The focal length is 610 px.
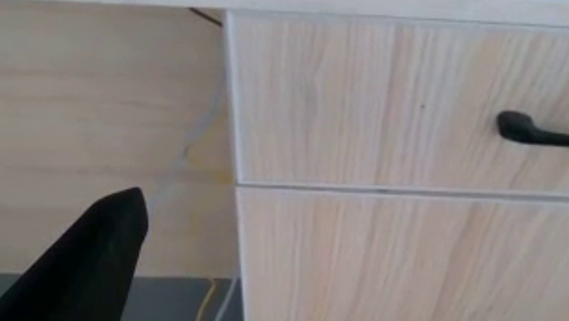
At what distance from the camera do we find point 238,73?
358 mm

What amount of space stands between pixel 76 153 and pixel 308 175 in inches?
30.17

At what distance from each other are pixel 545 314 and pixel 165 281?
0.933 meters

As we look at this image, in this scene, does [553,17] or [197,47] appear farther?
[197,47]

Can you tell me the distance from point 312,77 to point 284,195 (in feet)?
0.327

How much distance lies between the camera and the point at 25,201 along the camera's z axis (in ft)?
3.857

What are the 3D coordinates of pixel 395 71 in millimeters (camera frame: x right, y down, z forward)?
(63, -49, 351)

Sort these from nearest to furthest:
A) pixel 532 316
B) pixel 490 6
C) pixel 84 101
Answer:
pixel 490 6
pixel 532 316
pixel 84 101

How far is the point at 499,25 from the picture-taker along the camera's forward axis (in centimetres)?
32.9

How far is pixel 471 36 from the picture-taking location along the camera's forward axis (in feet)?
1.098

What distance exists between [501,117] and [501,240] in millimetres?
125

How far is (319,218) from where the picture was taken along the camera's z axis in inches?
17.34

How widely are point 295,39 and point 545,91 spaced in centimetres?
14.8

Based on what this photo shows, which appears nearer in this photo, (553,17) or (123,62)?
(553,17)

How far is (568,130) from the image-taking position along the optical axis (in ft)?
1.236

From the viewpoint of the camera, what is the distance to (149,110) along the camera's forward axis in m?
1.015

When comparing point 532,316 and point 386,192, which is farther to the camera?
point 532,316

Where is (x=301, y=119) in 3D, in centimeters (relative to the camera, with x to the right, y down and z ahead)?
(1.1, -2.3, 37.8)

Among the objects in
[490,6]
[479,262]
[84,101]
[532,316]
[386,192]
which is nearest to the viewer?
[490,6]

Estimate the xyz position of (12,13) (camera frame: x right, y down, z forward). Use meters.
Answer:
(-0.370, -0.197, 0.918)

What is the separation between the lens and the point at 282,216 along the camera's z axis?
1.443 ft

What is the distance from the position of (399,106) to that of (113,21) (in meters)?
0.641

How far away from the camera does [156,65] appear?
3.141 ft
